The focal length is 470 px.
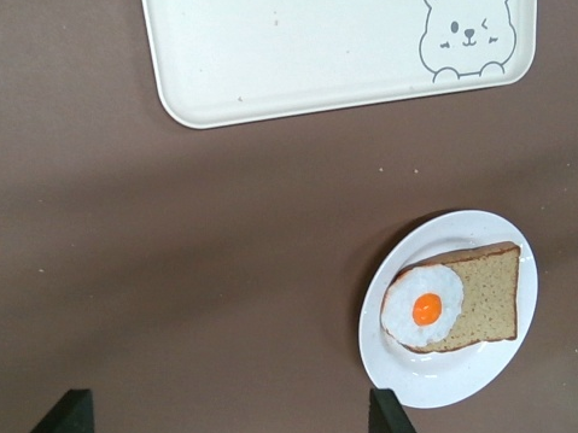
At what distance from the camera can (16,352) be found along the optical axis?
0.376 metres

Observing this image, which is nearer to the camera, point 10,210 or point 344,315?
point 10,210

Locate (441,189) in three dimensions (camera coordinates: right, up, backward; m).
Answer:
(0.158, 0.028, -0.498)

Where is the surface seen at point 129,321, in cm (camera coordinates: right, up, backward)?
(-14.2, -9.3, -40.6)

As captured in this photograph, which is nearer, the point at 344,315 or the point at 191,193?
the point at 191,193

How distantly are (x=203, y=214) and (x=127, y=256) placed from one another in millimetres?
75

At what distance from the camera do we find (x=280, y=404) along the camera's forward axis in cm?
48.4

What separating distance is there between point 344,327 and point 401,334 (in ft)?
0.192

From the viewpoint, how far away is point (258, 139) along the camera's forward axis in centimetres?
41.4

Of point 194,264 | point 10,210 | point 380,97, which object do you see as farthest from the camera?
point 380,97

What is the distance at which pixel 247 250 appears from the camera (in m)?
0.433

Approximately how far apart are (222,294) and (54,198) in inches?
6.62

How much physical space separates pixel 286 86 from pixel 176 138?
0.106 metres

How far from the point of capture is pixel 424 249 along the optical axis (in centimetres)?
48.9

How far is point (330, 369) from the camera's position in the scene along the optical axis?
0.498m

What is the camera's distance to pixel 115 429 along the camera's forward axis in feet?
1.388

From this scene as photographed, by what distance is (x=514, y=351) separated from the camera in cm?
54.6

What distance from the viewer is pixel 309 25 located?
40.7 cm

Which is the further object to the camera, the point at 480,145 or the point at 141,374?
the point at 480,145

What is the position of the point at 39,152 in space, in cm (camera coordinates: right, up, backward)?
(-19.4, 5.0, -35.1)

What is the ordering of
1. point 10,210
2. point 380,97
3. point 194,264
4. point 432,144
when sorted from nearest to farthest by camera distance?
point 10,210 < point 194,264 < point 380,97 < point 432,144

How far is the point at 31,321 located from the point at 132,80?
0.709ft

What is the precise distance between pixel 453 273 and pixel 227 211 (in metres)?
0.243
